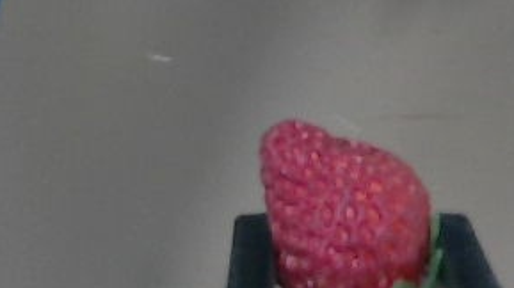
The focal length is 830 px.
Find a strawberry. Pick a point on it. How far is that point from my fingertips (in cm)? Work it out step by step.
Where the fingertips would meet: pixel (352, 268), depth ≈ 15.9 cm
Strawberry: pixel (347, 203), depth ≈ 15.1 cm
Ahead = object depth − fingertip depth = 15.1 − 15.9 = -0.8 cm
Right of the fingertips ≈ -0.2 cm
Down from the fingertips ≈ -1.4 cm
Straight-line distance = √(ahead² + right² + down²) = √((-0.8)² + (-0.2)² + (-1.4)²) = 1.6 cm
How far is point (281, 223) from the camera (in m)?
0.152
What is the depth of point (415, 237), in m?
0.148
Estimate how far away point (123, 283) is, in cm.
27.4
